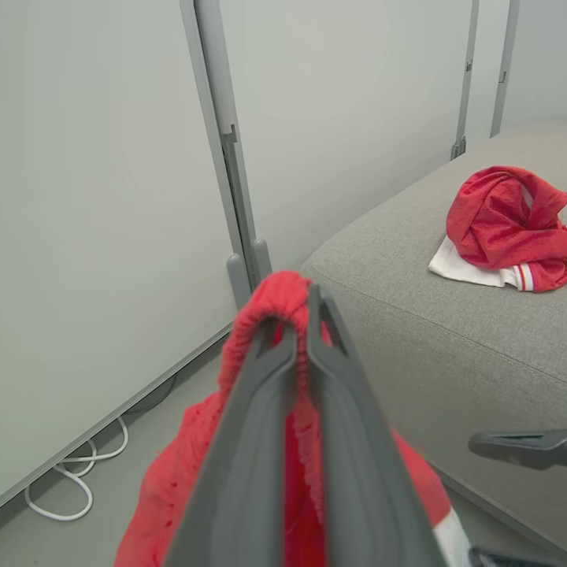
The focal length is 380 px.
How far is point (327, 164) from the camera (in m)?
0.987
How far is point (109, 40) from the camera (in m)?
0.535
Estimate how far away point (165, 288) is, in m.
0.732
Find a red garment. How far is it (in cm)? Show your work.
Pixel: (509, 233)
Edge pixels: (502, 268), (551, 185)
Span in the image = sqrt((551 - 502)**2 + (268 - 185)**2) = 96 px
Actual span ~ 11.0 cm
Distance = focal length * actual span / span in the image = 380 * 11.0 / 96 = 43.5 cm
